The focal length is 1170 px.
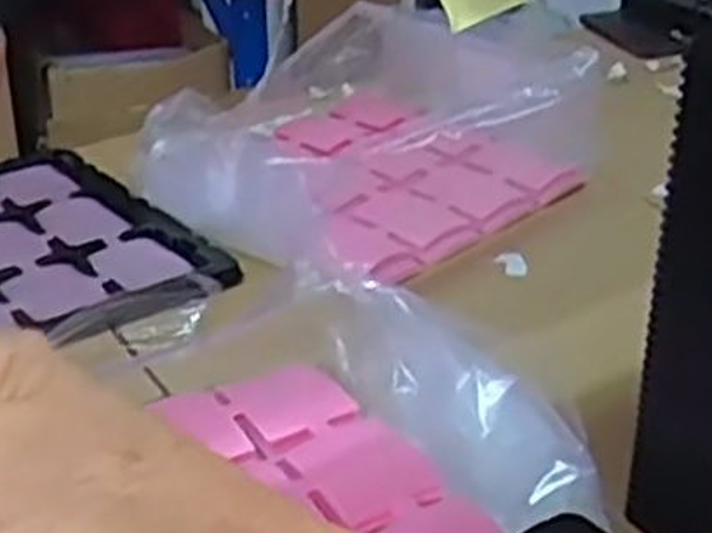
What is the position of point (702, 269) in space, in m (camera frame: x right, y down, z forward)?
(0.170, 0.001, 0.584)

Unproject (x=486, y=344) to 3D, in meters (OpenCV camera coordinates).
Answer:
(0.080, 0.048, 0.721)

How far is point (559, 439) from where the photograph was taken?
668 millimetres

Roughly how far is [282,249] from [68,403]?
2.227 feet

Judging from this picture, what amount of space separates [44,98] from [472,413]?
1332 mm

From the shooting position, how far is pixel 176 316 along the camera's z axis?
85.3 cm

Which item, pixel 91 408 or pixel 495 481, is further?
pixel 495 481

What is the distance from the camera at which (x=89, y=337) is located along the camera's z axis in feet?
2.813

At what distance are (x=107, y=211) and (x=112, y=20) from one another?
4.146 feet

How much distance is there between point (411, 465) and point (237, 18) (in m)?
1.288

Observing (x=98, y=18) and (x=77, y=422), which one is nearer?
(x=77, y=422)

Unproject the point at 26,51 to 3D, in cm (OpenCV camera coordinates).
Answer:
(-52.1, -34.1, 183.8)

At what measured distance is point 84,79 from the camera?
6.270 feet

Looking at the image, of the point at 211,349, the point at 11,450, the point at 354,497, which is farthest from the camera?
the point at 211,349

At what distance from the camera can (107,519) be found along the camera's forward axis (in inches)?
8.72

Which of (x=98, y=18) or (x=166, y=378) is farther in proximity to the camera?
(x=98, y=18)

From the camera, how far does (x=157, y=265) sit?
35.84 inches

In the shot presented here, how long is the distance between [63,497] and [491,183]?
783 mm

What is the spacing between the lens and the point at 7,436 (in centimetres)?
22.5

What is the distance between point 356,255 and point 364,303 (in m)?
0.170

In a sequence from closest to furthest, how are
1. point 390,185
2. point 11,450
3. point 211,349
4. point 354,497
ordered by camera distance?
point 11,450, point 354,497, point 211,349, point 390,185

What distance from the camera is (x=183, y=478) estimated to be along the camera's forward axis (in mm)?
237

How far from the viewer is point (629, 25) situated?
117.1 centimetres
